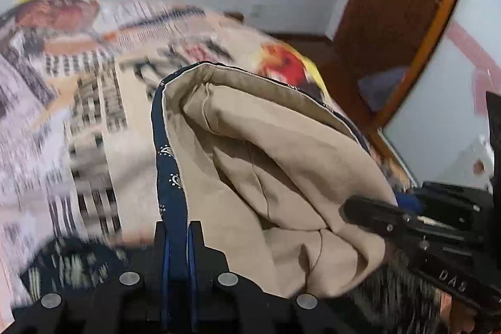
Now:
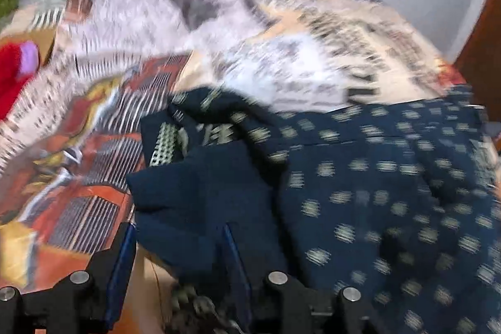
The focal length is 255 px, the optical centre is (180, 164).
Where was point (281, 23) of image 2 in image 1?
[57, 98]
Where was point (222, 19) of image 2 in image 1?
[9, 115]
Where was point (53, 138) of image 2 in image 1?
out of view
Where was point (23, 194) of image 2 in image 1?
out of view
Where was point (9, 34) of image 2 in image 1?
out of view
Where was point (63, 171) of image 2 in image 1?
out of view
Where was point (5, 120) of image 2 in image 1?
out of view
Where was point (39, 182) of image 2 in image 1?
out of view
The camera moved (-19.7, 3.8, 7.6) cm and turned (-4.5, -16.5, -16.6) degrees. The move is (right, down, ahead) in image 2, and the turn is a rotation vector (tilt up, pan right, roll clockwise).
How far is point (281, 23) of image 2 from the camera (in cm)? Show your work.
Same point in image 1: (57, 98)
Lens distortion: too large to triangulate
Depth ≈ 32.0 cm
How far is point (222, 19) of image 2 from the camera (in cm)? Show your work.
Same point in image 1: (9, 115)
Lens distortion: too large to triangulate
Depth ≈ 32.3 cm
